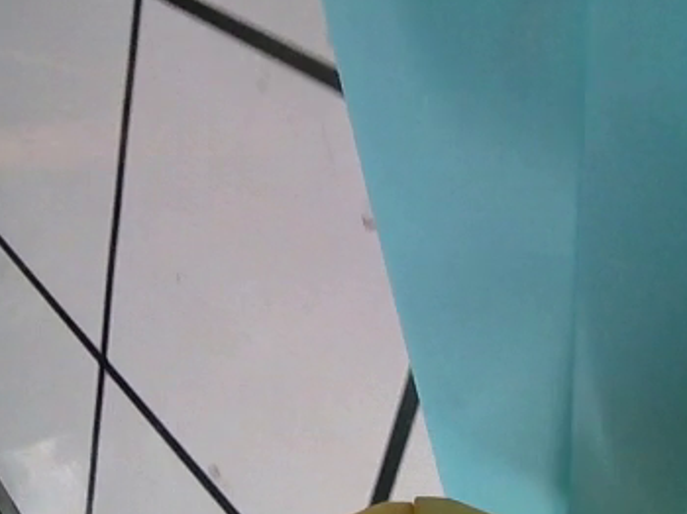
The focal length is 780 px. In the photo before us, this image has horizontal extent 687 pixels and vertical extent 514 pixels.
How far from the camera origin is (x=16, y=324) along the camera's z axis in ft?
0.846

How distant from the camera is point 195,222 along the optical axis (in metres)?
0.167

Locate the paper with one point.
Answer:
(633, 132)

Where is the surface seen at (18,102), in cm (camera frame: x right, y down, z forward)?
(-9.3, -4.4, 22.9)

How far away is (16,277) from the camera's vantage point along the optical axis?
0.824 ft

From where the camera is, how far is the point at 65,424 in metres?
0.239

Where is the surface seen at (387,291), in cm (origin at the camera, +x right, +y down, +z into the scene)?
(0.7, 0.6, 12.6)

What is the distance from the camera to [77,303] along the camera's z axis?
0.716 feet

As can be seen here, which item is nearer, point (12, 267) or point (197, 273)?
point (197, 273)

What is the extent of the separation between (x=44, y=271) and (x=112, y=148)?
6.2cm

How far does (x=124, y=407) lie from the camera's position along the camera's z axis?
0.678 ft

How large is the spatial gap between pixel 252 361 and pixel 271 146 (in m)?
0.045

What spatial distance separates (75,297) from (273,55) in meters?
0.111

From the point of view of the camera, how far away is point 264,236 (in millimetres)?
149

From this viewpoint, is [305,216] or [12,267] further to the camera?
[12,267]

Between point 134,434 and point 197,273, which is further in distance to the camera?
point 134,434

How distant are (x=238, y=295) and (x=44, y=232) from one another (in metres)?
0.096

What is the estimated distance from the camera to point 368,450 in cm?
13.6
